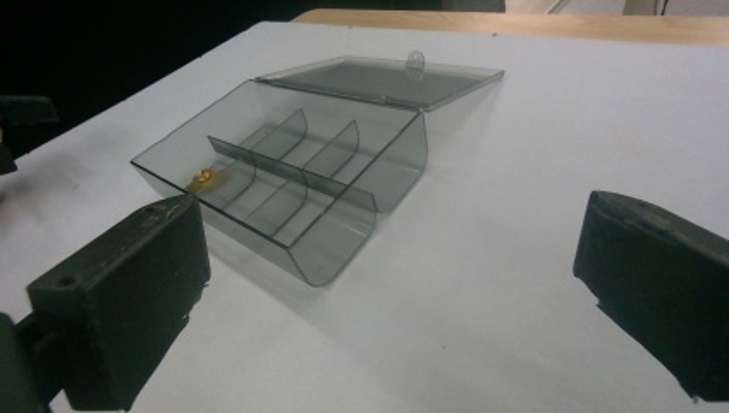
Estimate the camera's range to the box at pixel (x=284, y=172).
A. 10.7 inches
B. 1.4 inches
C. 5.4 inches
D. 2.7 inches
A
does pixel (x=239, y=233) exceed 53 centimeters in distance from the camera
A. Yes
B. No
B
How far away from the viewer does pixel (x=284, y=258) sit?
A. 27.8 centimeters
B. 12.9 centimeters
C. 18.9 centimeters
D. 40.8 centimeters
C
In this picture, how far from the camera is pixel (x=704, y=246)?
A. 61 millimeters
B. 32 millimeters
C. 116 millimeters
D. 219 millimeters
A
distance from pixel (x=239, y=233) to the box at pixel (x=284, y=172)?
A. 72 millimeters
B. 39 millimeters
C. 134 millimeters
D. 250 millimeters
A
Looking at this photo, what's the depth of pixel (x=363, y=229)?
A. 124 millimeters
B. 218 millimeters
B
